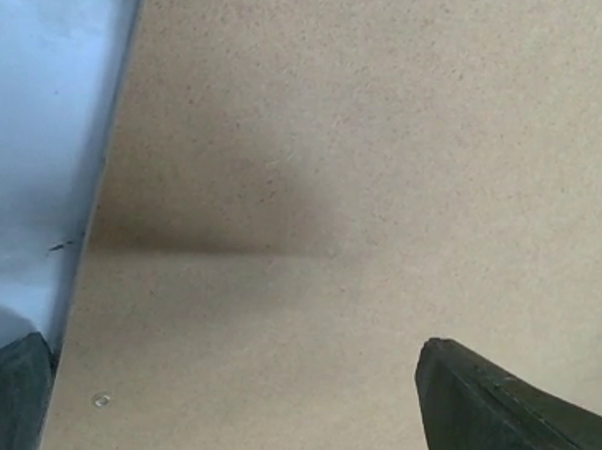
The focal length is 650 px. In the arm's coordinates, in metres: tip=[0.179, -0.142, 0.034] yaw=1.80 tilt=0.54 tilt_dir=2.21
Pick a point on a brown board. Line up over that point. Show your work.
Brown board: at (465, 104)
Going straight down, the gripper lands at: (199, 305)
Gap right in the image ≈ 0.075 m
Gap up in the image ≈ 0.039 m
Image right, in the arm's axes = (cos(yaw), sin(yaw)) = (cos(1.80), sin(1.80)) = (-0.227, 0.974)
Image up, in the arm's axes = (-sin(yaw), cos(yaw)) = (-0.974, -0.227)
Move = gap right × image right + gap up × image up = 0.075 × (-0.227, 0.974) + 0.039 × (-0.974, -0.227) = (-0.055, 0.064) m
Goal = tip + move = (0.179, -0.142) + (-0.055, 0.064) = (0.124, -0.078) m
Distance to move = √((-0.055)² + 0.064²) = 0.084 m
Already lined up (within 0.02 m)? 0.084 ≥ 0.02, so no
